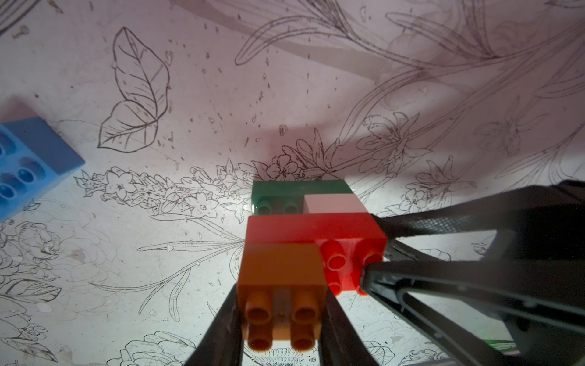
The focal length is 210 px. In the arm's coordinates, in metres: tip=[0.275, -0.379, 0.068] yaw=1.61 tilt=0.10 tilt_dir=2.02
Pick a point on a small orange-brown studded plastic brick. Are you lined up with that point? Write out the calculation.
Small orange-brown studded plastic brick: at (281, 281)
Spot straight below the gripper: (283, 296)
Gap right in the picture ≈ -0.002 m
Gap up in the picture ≈ 0.025 m
Picture right, in the arm's axes = (cos(yaw), sin(yaw)) = (cos(1.61), sin(1.61)) = (-0.039, 0.999)
Picture up, in the arm's axes = (-sin(yaw), cos(yaw)) = (-0.999, -0.039)
Move = gap right × picture right + gap up × picture up = -0.002 × (-0.039, 0.999) + 0.025 × (-0.999, -0.039) = (-0.025, -0.003) m
Target = tip + move = (0.275, -0.379) + (-0.025, -0.003) = (0.250, -0.382) m
Length of the move = √((-0.025)² + (-0.003)²) = 0.025 m
Lined up (within 0.02 m)? 0.025 ≥ 0.02, so no
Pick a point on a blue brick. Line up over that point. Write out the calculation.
Blue brick: at (39, 160)
Spot straight below the gripper: (283, 296)
Gap right in the picture ≈ -0.124 m
Gap up in the picture ≈ 0.050 m
Picture right, in the arm's axes = (cos(yaw), sin(yaw)) = (cos(1.61), sin(1.61)) = (-0.039, 0.999)
Picture up, in the arm's axes = (-sin(yaw), cos(yaw)) = (-0.999, -0.039)
Move = gap right × picture right + gap up × picture up = -0.124 × (-0.039, 0.999) + 0.050 × (-0.999, -0.039) = (-0.045, -0.126) m
Target = tip + move = (0.275, -0.379) + (-0.045, -0.126) = (0.230, -0.505) m
Length of the move = √((-0.045)² + (-0.126)²) = 0.134 m
Lined up before the move (within 0.02 m)? 0.134 ≥ 0.02, so no
